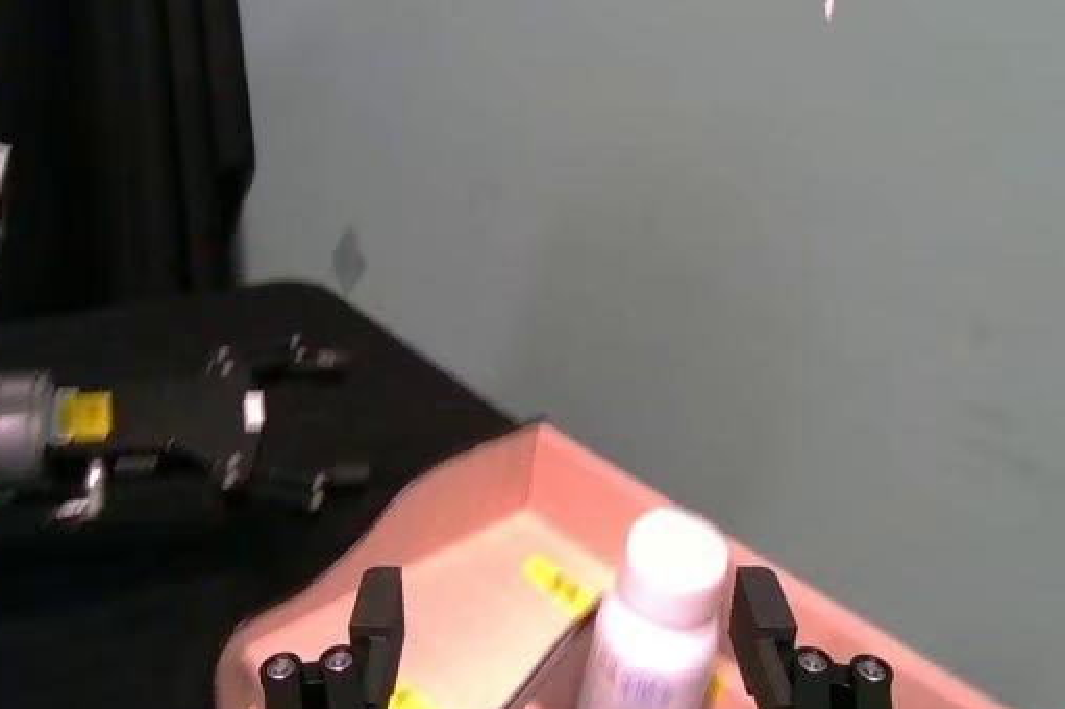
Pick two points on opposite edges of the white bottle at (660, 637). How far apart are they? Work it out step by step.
True size ≈ 4.1 cm
Edge pixels: (597, 623), (715, 649)
Size in the image = √((715 - 597)² + (649 - 623)²) = 121 px
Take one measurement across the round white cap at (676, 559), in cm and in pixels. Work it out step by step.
True size ≈ 3.8 cm
Edge pixels: (660, 622), (689, 513)
Size in the image = √((689 - 660)² + (622 - 513)²) = 113 px
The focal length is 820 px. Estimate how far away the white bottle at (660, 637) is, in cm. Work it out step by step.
Distance = focal length × true size / size in the image = 820 × 4.1 / 121 = 27.8 cm
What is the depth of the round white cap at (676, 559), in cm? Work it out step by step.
Distance = focal length × true size / size in the image = 820 × 3.8 / 113 = 27.6 cm
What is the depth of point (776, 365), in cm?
51.8
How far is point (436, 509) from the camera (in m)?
0.410
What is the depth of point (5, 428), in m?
0.363
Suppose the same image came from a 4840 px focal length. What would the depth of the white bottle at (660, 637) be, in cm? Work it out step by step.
Distance = focal length × true size / size in the image = 4840 × 4.1 / 121 = 164.0 cm
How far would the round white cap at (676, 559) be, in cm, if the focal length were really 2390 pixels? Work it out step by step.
Distance = focal length × true size / size in the image = 2390 × 3.8 / 113 = 80.4 cm
